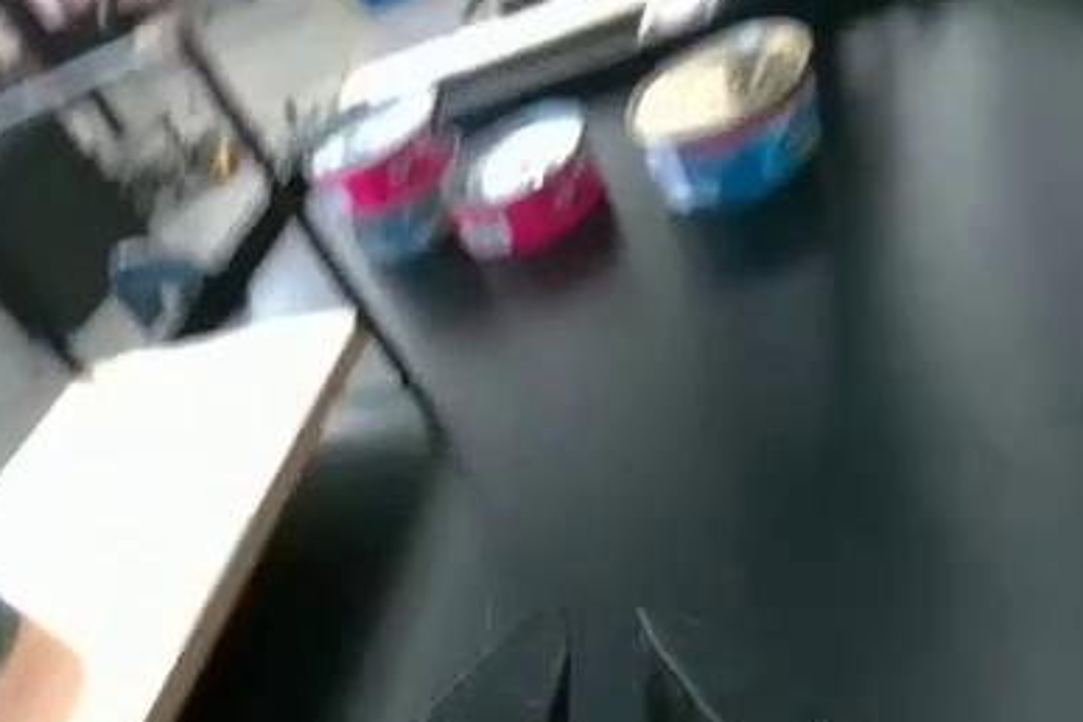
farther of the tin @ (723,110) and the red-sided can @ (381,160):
The red-sided can.
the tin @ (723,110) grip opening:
3.2 in.
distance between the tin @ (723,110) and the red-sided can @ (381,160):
7.6 in.
